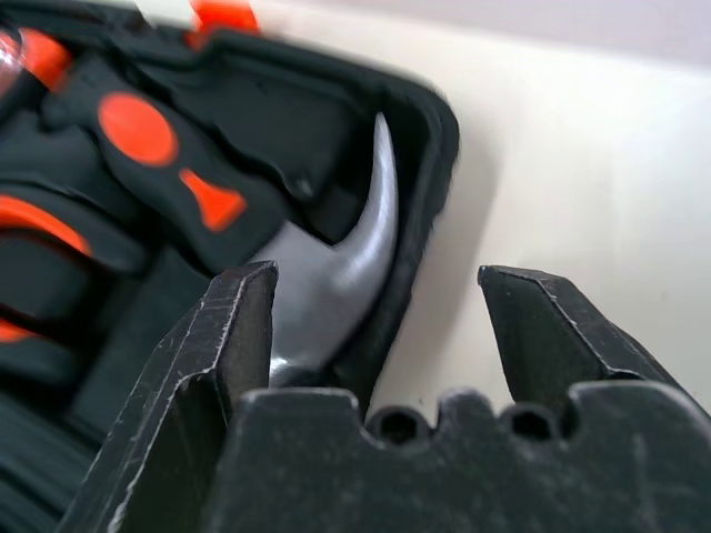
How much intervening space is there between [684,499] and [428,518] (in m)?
0.028

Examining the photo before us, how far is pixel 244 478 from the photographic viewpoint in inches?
1.81

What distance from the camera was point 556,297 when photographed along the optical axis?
7.4 cm

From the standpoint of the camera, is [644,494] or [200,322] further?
[200,322]

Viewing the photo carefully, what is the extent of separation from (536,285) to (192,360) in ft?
0.192

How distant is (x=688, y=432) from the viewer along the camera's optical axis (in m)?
0.053

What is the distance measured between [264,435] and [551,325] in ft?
0.164

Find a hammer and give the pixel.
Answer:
(334, 273)

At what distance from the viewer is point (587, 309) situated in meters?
0.071

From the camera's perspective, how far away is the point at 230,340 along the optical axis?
66 mm

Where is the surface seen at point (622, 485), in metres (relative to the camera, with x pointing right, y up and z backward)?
(0.029, -0.024, -0.046)

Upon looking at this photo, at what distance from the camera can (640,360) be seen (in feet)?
0.201

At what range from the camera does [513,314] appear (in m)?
0.086

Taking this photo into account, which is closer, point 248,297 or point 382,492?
point 382,492

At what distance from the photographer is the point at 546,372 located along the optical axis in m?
0.074

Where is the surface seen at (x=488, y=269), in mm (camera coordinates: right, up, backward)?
(31, -1, -100)
